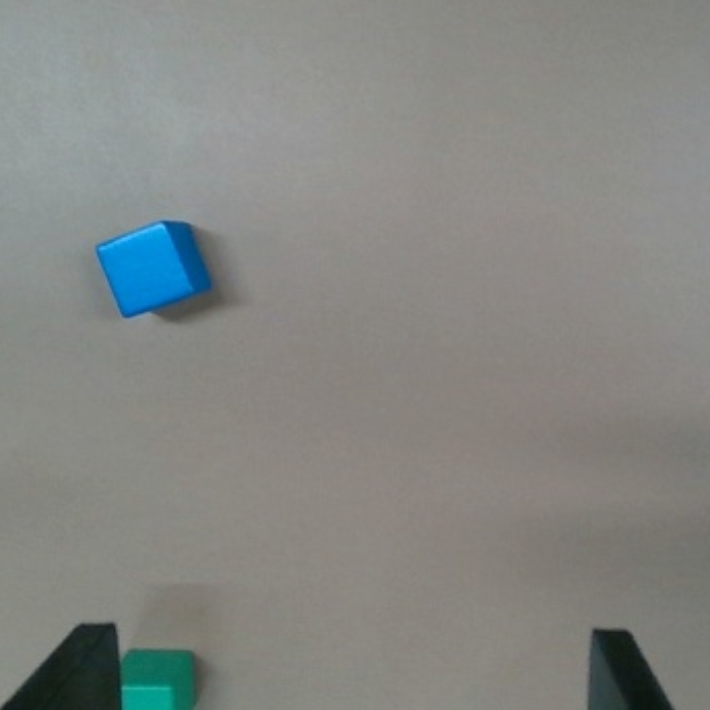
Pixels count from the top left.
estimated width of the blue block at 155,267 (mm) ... 61
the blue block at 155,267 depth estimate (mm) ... 506
